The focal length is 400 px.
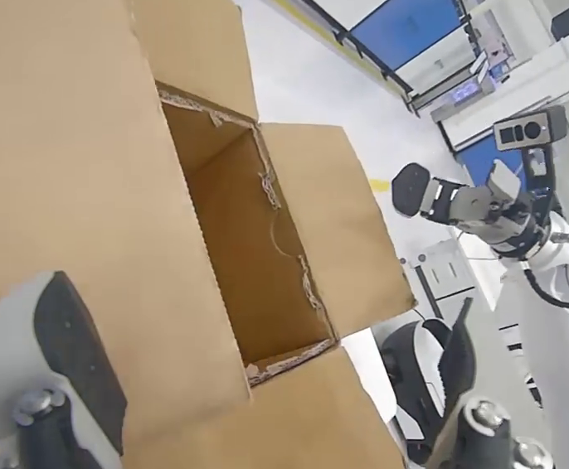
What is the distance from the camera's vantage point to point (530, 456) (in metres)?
0.076

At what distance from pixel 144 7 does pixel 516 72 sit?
7.066 metres

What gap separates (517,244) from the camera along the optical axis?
43.9cm

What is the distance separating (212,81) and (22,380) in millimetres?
331

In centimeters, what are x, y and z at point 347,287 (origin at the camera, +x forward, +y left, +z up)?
(40.7, -6.6, -5.5)

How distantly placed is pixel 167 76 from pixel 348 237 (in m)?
0.237

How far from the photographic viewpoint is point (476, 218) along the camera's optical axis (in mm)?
426

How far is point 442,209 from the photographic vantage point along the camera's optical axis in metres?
0.454

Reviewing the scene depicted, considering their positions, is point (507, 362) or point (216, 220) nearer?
point (507, 362)

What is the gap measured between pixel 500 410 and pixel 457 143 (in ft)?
23.735

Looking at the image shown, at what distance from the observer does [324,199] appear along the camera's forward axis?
0.432 metres

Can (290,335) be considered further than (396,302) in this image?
No

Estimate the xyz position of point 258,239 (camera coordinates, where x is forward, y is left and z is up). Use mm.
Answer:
(402, 26, -6)

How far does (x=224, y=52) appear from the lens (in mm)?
385

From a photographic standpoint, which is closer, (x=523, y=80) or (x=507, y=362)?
(x=507, y=362)

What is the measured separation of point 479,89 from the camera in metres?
6.295

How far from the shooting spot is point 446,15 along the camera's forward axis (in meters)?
4.332

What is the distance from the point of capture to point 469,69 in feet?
19.070

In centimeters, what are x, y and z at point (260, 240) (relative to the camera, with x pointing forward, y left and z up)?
(40.1, 2.3, -0.6)

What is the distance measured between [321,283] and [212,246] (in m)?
0.130

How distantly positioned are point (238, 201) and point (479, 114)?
22.770 ft

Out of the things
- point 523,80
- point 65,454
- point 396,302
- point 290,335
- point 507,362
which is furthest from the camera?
point 523,80

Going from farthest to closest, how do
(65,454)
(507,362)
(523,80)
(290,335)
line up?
(523,80), (290,335), (507,362), (65,454)
